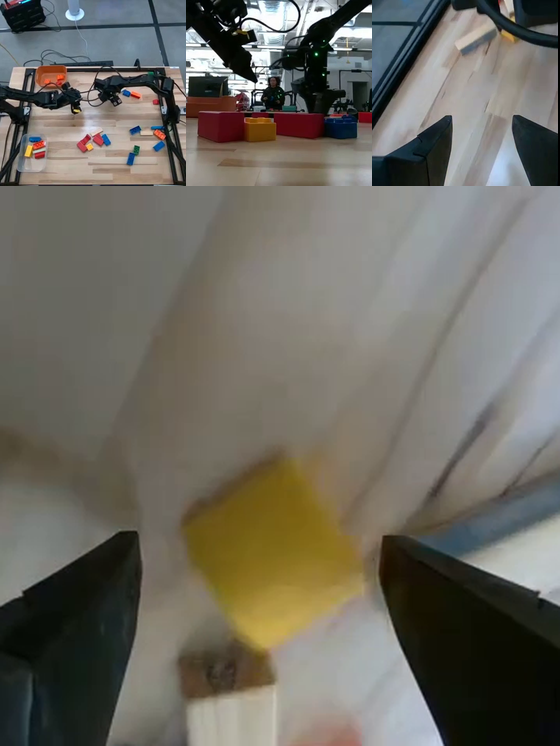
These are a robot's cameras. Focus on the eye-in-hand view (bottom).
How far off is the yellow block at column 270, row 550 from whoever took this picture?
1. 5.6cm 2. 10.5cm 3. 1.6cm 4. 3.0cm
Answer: 2. 10.5cm
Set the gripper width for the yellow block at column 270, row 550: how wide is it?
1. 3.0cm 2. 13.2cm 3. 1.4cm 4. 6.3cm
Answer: 1. 3.0cm
